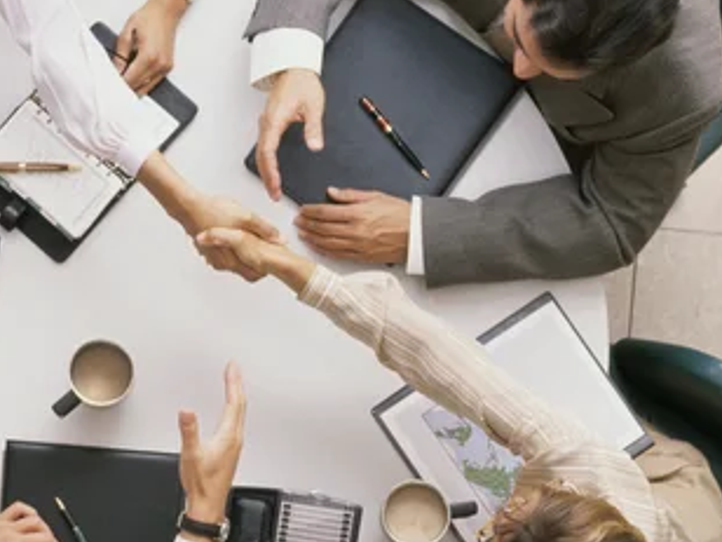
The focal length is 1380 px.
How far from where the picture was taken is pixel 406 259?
2058mm

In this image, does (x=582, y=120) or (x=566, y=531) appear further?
(x=582, y=120)

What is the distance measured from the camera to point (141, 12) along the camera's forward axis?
6.76 feet

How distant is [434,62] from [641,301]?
1085mm

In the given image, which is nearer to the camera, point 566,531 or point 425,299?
point 566,531

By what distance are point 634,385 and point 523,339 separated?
441 mm

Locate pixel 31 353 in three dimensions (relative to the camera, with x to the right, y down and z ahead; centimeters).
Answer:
(-48, 12, 198)

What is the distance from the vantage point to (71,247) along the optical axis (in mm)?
2008

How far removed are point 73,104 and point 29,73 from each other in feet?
0.40

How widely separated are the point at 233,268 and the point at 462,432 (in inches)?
16.3

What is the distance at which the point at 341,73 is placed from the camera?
2.11 meters

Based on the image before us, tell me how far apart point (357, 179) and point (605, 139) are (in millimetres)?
376

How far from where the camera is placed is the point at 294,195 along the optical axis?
2071 millimetres

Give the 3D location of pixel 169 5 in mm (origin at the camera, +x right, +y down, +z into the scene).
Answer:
(-287, -398, 2070)

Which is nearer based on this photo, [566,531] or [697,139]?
[566,531]

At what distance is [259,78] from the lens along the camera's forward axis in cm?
205

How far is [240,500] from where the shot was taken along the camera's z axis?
1.97m

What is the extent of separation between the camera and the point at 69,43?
6.47 ft

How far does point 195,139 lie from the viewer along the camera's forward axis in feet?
6.79

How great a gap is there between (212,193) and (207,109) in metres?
0.14

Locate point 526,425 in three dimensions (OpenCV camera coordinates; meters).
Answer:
(0.22, 0.21, 1.93)
